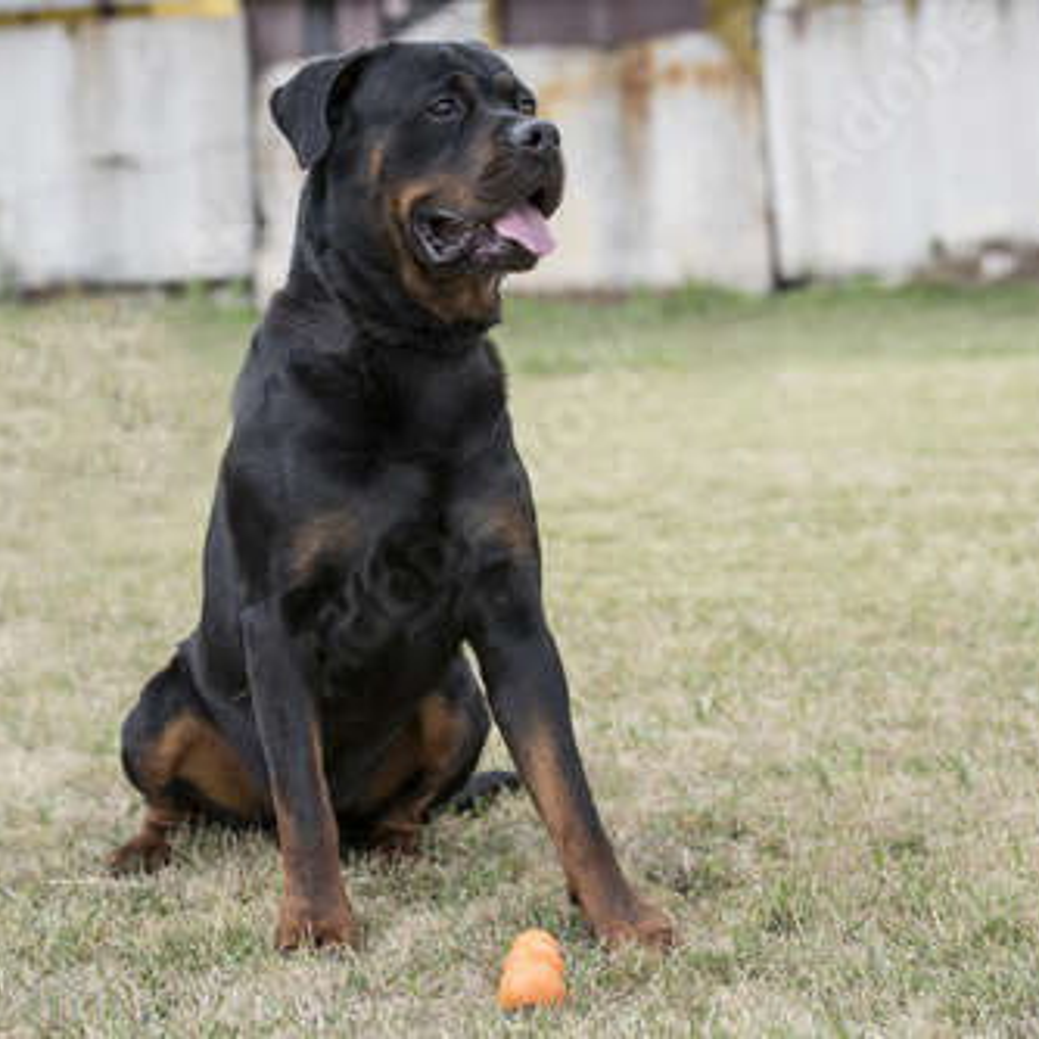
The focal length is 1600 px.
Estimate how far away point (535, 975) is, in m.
2.50
